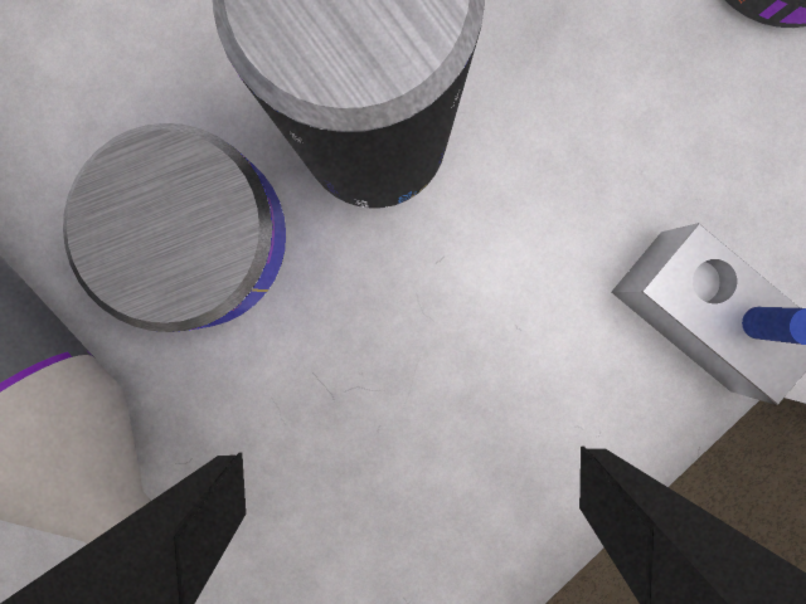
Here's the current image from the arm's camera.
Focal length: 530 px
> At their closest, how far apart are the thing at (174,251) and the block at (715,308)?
Roughly 15.2cm
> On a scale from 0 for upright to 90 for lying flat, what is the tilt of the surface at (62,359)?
Roughly 14 degrees
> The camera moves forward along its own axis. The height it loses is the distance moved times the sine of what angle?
Roughly 89 degrees
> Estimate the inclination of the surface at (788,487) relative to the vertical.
Roughly 0 degrees
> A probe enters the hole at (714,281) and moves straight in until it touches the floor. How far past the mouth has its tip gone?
Roughly 1.2cm
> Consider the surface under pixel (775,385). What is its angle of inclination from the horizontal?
Roughly 0 degrees
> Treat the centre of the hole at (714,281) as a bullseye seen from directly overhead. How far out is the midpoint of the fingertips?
Roughly 13.5cm
